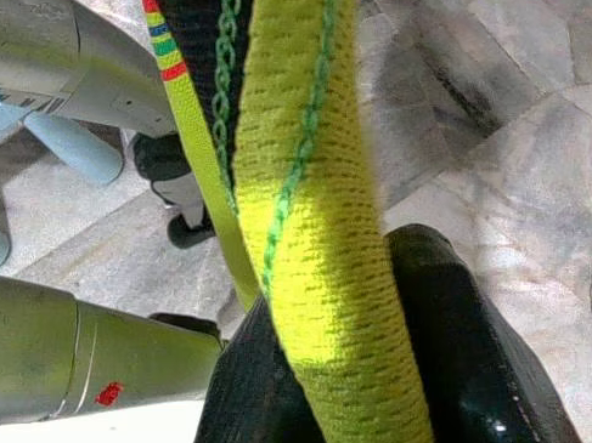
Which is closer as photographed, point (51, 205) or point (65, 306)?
point (65, 306)

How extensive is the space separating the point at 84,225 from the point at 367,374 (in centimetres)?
97.6

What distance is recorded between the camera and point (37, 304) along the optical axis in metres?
0.322

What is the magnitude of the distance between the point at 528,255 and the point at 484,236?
0.260ft

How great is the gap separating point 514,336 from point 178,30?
60mm

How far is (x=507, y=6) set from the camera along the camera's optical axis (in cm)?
99.5

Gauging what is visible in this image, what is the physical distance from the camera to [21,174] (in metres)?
0.999

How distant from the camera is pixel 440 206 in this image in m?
0.880

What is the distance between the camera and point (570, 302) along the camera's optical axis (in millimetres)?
806

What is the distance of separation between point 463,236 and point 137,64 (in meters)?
0.617

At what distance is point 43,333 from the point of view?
317 mm

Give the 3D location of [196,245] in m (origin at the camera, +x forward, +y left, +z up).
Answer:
(0.903, 0.180, -0.044)

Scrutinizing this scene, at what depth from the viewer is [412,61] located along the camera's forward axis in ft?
3.203

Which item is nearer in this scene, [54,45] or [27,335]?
[27,335]

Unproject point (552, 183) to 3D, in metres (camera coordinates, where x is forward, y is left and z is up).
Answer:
(0.857, -0.461, 0.067)

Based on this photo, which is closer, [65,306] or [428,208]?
[65,306]

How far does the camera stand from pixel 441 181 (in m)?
0.891

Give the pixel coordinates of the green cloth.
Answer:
(310, 168)
